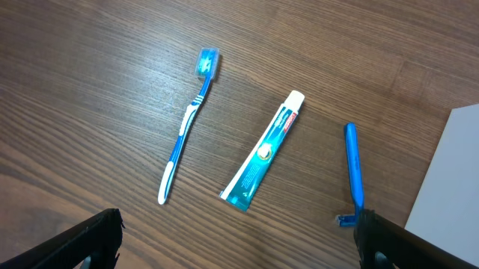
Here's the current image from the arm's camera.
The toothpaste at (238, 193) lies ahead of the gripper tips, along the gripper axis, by 5.6 in.
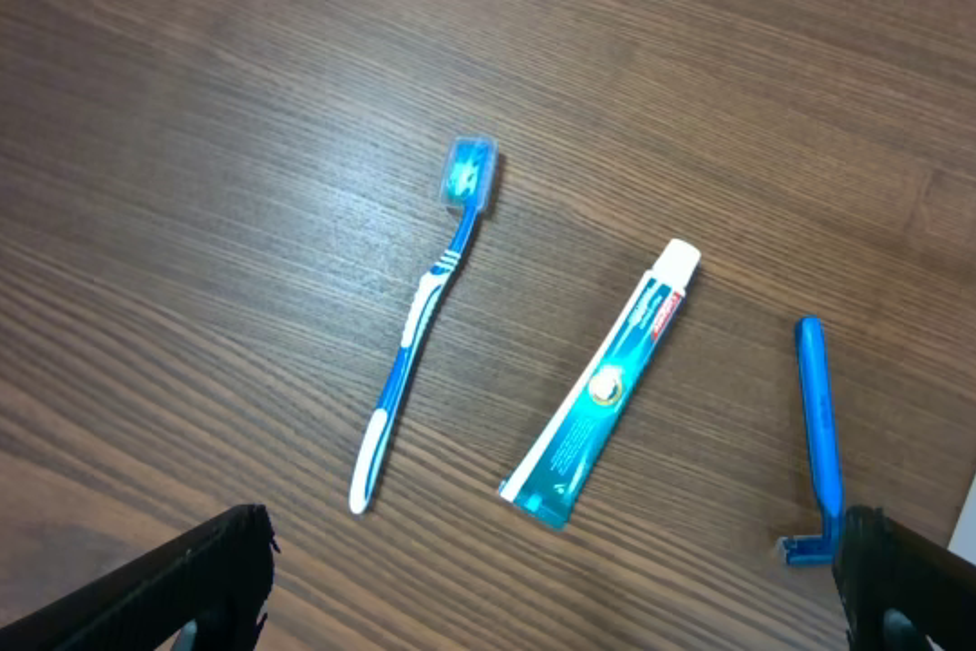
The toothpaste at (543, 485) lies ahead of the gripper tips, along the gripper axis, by 5.5 in.
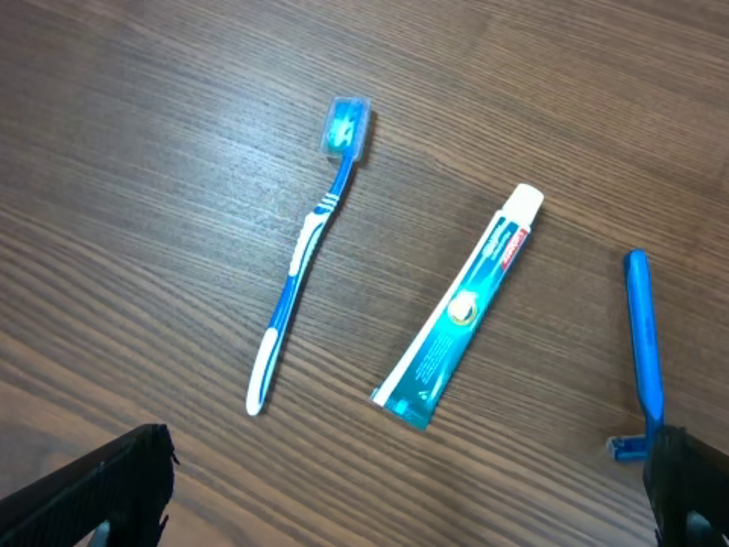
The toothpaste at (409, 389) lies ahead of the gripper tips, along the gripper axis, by 5.6 in.
